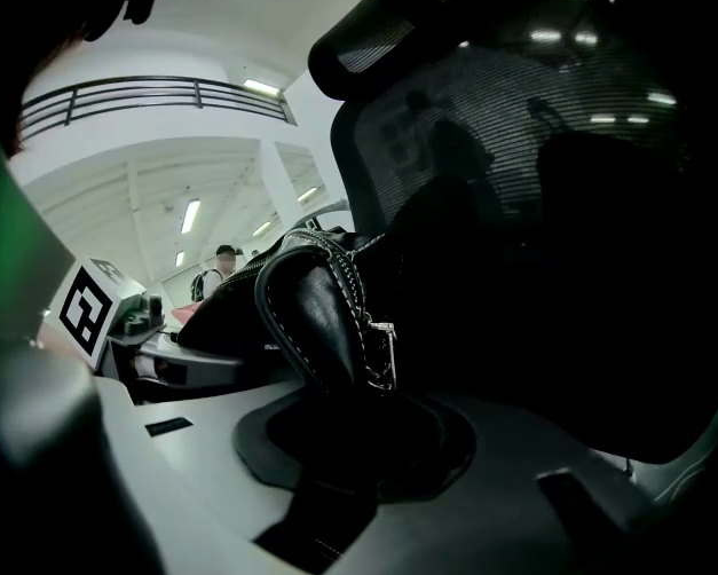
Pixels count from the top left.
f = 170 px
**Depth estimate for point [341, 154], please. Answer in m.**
0.28

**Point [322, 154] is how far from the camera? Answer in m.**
2.19

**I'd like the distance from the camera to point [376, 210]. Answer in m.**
0.25

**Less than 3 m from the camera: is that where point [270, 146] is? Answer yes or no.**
Yes.

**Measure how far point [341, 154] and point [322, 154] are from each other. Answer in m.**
2.64

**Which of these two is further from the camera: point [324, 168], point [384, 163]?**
point [324, 168]

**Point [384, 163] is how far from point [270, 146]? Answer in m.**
2.48

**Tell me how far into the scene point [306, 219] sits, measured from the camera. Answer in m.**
1.39

